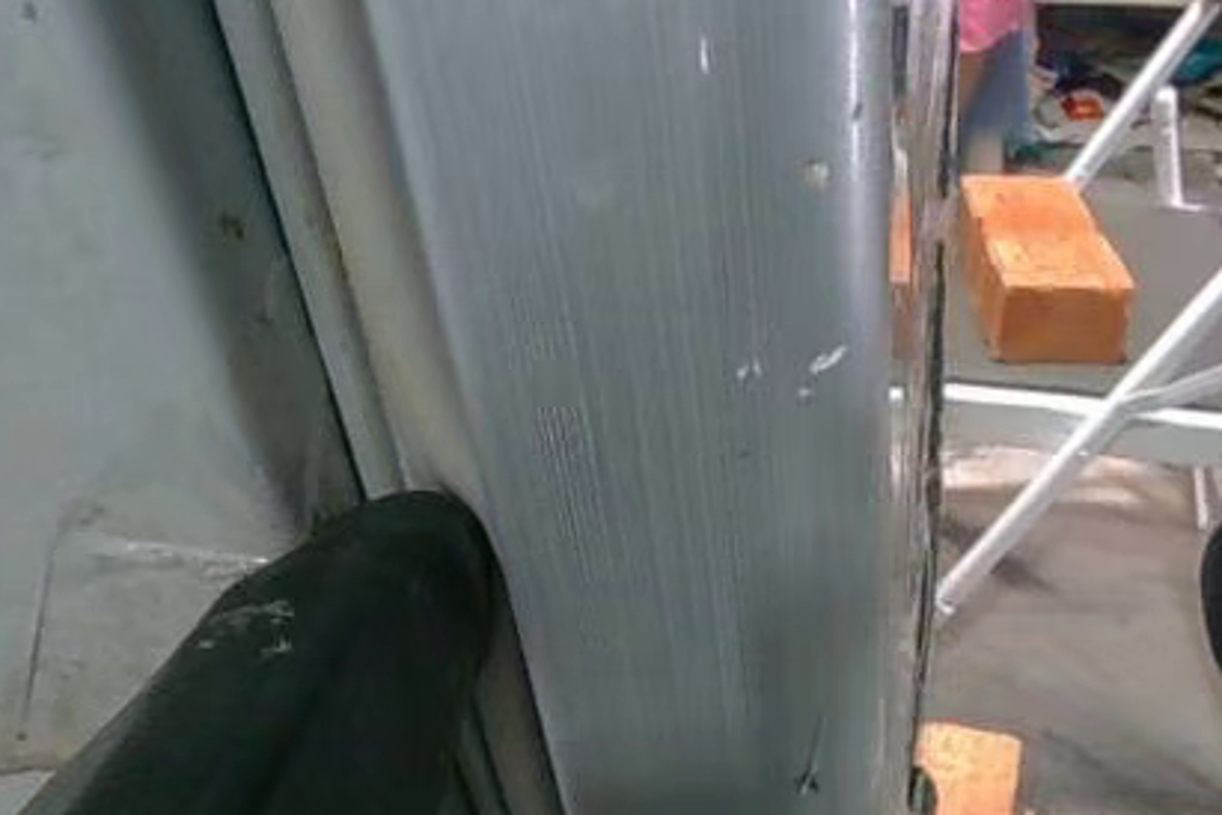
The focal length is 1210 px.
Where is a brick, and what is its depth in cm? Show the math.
Location: (1051, 287)
Opposite edges: (964, 269), (1125, 269)
Apparent size = 1125 - 964 = 161 px
Real size ~ 12.0 cm
Depth = focal length * real size / apparent size = 1210 * 12.0 / 161 = 90.2 cm
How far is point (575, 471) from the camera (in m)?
0.090
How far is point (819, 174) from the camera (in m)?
0.078
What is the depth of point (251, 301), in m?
0.087
